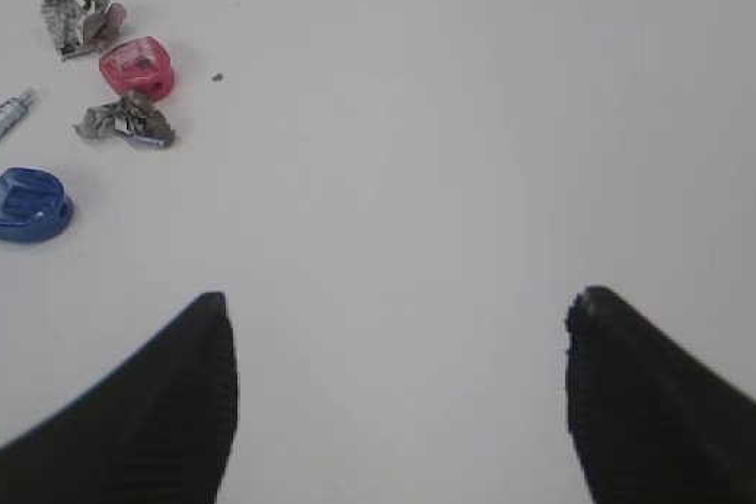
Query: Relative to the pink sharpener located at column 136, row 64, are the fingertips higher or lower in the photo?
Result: Lower
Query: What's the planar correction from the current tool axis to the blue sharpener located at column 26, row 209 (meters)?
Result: Left by 0.18 meters, down by 0.10 meters
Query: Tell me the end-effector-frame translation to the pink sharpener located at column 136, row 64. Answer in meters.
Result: Left by 0.15 meters, down by 0.05 meters, forward by 0.32 meters
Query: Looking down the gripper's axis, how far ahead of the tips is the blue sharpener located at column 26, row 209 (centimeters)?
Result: 23 centimeters
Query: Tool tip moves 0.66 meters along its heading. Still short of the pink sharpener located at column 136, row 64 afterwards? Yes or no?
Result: No
